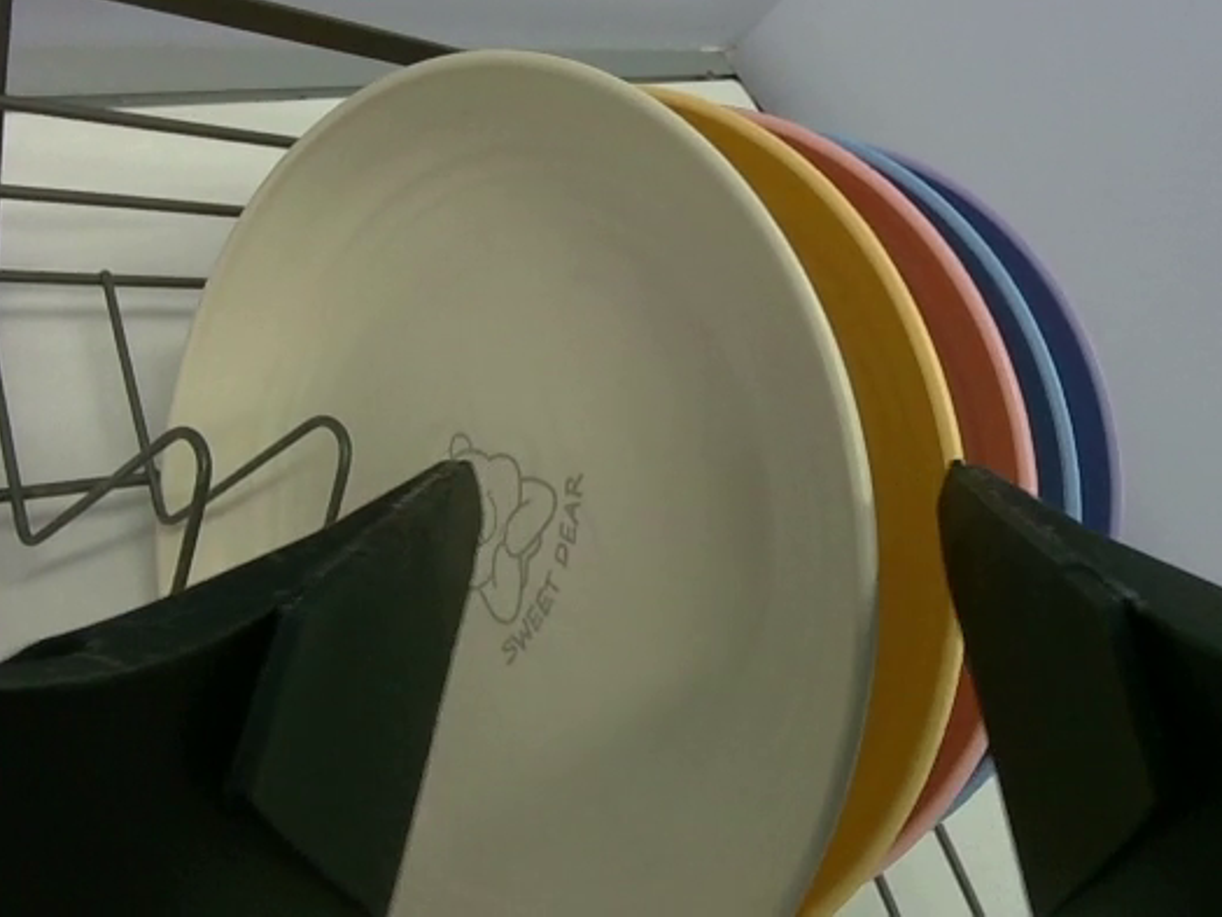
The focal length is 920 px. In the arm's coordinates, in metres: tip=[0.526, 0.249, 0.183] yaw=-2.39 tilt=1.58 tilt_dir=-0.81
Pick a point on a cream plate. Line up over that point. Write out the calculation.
Cream plate: at (549, 495)
Where the gripper would land: (553, 584)
Offset right in the picture ~ -0.005 m
Offset up in the picture ~ 0.017 m
Picture right, in the arm's axes = (cos(yaw), sin(yaw)) = (cos(-2.39), sin(-2.39)) = (-0.731, -0.683)
Picture up, in the arm's axes = (-sin(yaw), cos(yaw)) = (0.683, -0.731)
Move = offset right * picture right + offset up * picture up = -0.005 * (-0.731, -0.683) + 0.017 * (0.683, -0.731) = (0.015, -0.009) m
Goal = tip + move = (0.526, 0.249) + (0.015, -0.009) = (0.541, 0.240) m
Distance to move = sqrt(0.015**2 + (-0.009)**2) = 0.017 m
Already lined up (within 0.02 m)? 0.017 < 0.02, so yes
